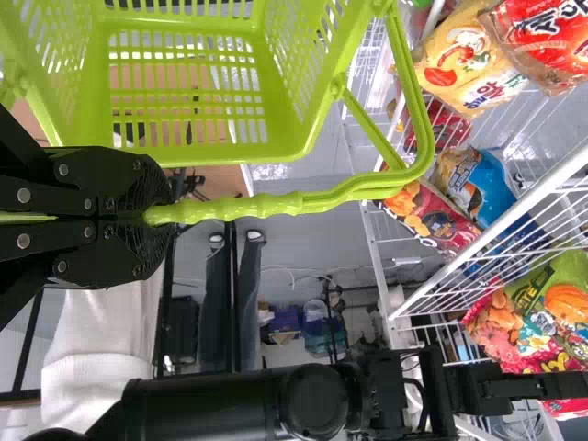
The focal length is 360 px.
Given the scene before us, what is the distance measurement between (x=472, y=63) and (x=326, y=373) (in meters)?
0.40

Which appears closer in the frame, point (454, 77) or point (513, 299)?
point (454, 77)

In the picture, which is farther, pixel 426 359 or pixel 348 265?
pixel 348 265

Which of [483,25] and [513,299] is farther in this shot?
[513,299]

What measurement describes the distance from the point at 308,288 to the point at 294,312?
2.263 feet

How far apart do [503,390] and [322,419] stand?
8.01 inches

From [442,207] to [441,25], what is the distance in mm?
347

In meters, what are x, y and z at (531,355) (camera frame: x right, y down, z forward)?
(0.397, 0.231, 0.596)

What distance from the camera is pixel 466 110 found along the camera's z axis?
52.9 centimetres

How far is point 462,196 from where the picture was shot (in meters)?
0.66

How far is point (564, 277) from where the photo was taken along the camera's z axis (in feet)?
1.54

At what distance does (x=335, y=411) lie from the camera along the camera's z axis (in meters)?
0.37

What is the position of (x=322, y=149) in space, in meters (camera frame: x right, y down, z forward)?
(0.142, -0.335, 1.790)

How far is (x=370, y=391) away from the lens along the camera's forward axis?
0.40m

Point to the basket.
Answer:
(285, 138)

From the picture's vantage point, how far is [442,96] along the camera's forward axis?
1.634 ft

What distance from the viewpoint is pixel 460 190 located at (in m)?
0.66

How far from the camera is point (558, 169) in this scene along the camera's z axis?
27.3cm
